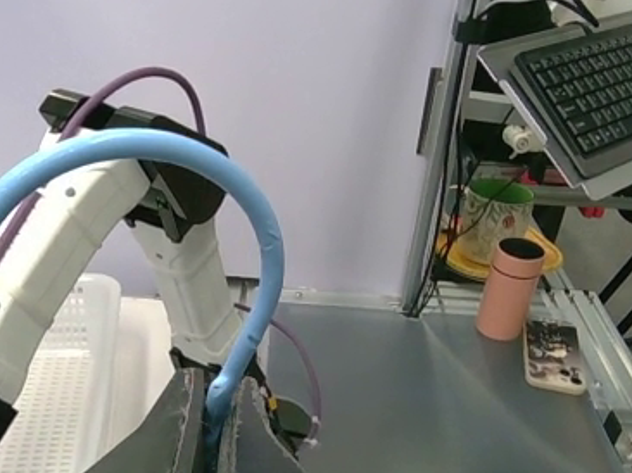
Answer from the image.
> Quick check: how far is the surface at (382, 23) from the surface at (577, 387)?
The 3D distance between the surface at (382, 23) and the surface at (577, 387) comes to 51.8 centimetres.
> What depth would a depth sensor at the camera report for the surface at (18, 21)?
From the viewpoint of this photo, the surface at (18, 21) is 84.6 centimetres away.
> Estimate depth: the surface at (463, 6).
From where the picture was taken, the surface at (463, 6) is about 82.3 centimetres away.
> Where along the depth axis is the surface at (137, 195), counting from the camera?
The distance between the lens and the surface at (137, 195) is 46.8 centimetres.
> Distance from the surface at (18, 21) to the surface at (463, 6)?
The distance separating the surface at (463, 6) and the surface at (18, 21) is roughly 54.0 centimetres.
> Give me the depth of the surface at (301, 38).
From the look of it, the surface at (301, 38) is 86.8 centimetres from the camera.
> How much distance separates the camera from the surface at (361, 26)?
The depth of the surface at (361, 26) is 86.3 centimetres.
